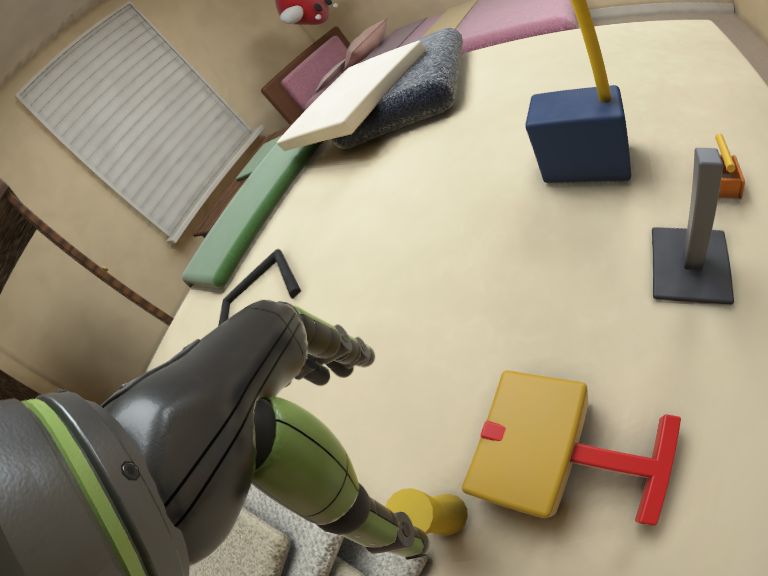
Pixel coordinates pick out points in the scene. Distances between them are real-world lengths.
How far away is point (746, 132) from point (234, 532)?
3.209 ft

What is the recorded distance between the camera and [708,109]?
393 mm

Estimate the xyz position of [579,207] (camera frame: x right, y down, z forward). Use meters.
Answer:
(0.291, -0.120, 0.462)

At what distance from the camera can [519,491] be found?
25.8 cm

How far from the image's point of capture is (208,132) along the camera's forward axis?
2.787 meters

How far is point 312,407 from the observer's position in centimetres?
52.6

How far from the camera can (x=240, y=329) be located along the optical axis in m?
0.108

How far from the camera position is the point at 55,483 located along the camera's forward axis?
0.106ft

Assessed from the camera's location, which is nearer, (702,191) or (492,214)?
(702,191)

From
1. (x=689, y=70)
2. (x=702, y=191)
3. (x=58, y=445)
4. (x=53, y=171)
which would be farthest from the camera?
(x=53, y=171)

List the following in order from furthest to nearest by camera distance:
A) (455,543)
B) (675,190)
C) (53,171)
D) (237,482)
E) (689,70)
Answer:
(53,171) > (689,70) > (675,190) > (455,543) > (237,482)

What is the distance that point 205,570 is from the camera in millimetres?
316

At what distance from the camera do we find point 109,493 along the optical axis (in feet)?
0.136

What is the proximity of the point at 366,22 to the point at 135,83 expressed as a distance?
2.514 meters

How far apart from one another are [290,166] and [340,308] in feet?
2.189

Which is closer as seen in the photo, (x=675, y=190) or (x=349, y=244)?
(x=675, y=190)

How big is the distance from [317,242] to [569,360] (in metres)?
0.593

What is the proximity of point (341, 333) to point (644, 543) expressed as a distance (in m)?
0.347

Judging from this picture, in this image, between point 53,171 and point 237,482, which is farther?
point 53,171

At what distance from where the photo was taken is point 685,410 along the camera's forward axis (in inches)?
9.92

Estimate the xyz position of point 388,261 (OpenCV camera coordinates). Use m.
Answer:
(0.008, -0.047, 0.621)

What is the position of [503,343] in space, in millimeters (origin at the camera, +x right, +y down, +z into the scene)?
(149, 69, 419)

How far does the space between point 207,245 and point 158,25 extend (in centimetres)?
301.2
